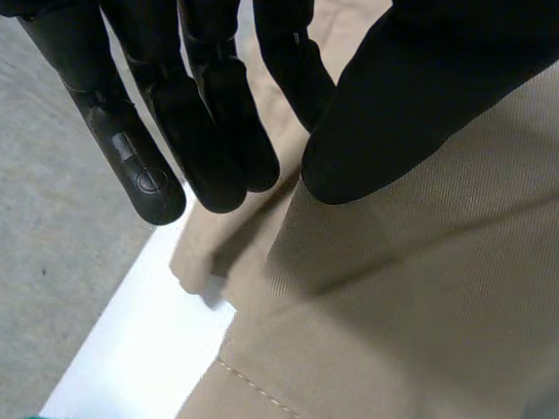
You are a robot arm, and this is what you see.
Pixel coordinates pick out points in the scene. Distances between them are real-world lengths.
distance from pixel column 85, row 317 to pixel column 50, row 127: 272 mm
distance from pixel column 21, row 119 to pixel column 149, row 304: 312 mm
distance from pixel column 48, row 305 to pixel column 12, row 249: 91 mm
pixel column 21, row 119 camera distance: 522 mm
